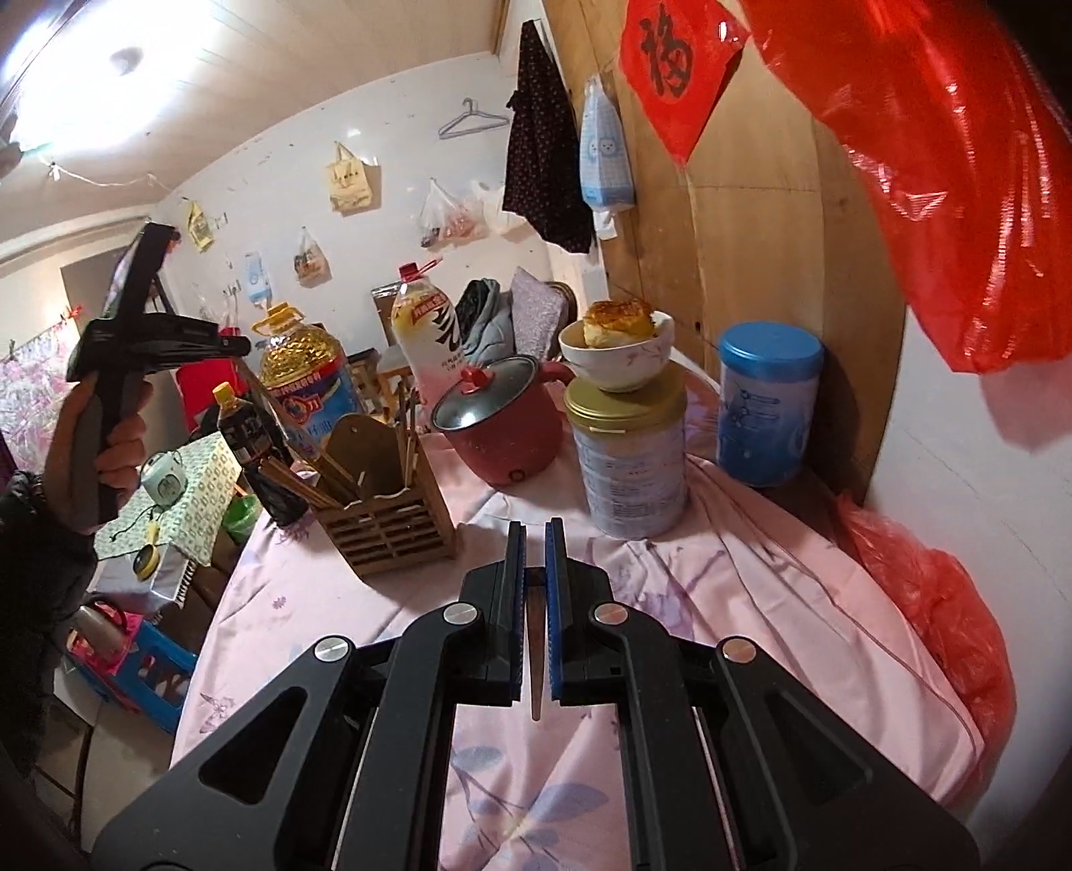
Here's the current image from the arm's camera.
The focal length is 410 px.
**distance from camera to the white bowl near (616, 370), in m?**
about 0.369 m

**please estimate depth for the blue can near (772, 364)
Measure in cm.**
about 37.9 cm

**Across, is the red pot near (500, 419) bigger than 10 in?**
no

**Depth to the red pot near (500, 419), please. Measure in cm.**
about 51.2 cm

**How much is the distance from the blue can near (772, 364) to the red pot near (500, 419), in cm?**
about 32.5 cm

